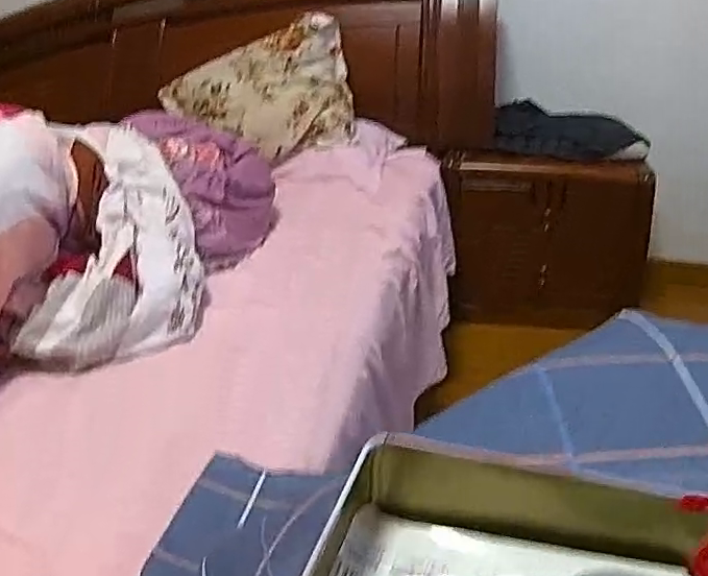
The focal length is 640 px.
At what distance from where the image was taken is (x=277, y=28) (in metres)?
1.662

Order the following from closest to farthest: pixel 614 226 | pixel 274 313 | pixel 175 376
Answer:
pixel 175 376 < pixel 274 313 < pixel 614 226

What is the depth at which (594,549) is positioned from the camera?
238 mm

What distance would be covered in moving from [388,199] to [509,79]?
779mm

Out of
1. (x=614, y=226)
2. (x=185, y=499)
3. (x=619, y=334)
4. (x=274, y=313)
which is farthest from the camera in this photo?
(x=614, y=226)

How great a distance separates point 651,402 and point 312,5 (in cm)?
160.0

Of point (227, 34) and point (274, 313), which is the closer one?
point (274, 313)

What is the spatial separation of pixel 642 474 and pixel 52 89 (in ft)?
6.751

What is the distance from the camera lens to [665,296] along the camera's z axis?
1.845 metres

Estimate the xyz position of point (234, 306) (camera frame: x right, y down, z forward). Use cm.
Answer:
(-16.6, 2.1, 88.1)

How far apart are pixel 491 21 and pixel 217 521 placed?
1.493m

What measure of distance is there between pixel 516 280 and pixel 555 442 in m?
1.362

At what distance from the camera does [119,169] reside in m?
0.949

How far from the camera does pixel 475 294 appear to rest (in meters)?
1.673

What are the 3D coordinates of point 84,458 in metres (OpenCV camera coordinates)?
(-0.271, 0.153, 0.580)

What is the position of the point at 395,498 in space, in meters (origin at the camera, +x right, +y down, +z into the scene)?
(0.017, 0.090, 0.265)

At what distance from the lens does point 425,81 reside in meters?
1.642

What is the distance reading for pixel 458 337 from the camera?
5.435ft

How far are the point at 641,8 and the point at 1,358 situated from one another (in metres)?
1.817

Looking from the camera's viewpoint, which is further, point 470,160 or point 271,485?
point 470,160

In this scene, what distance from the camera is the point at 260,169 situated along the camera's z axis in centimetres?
113.7

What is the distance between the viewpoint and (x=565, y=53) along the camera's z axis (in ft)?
5.765

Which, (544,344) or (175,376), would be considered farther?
(544,344)
